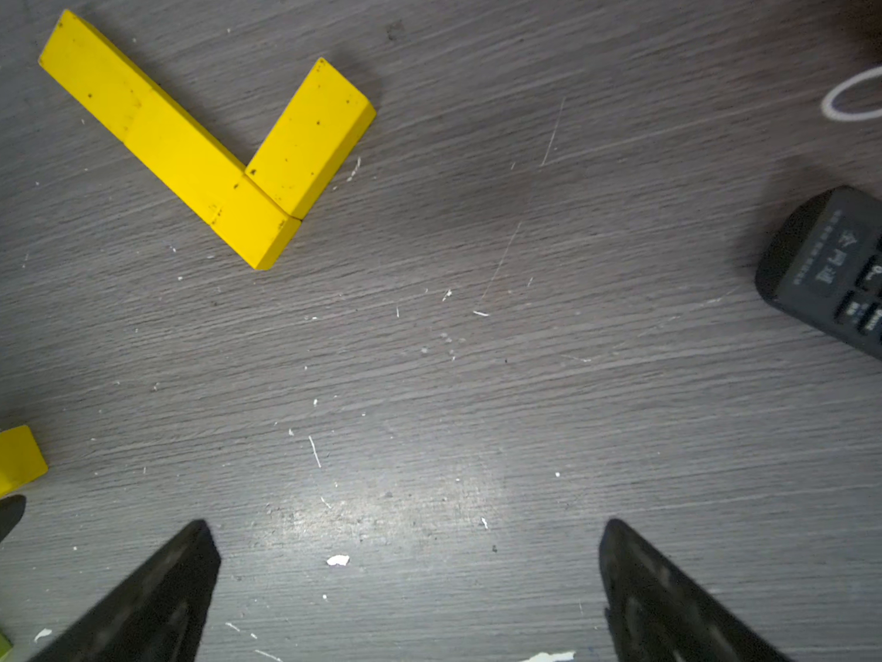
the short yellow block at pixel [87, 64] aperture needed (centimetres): 3
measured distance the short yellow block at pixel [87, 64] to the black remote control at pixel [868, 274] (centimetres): 35
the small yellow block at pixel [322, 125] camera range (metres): 0.18
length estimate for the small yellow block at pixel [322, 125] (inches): 2
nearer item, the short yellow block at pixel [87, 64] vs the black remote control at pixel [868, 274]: black remote control
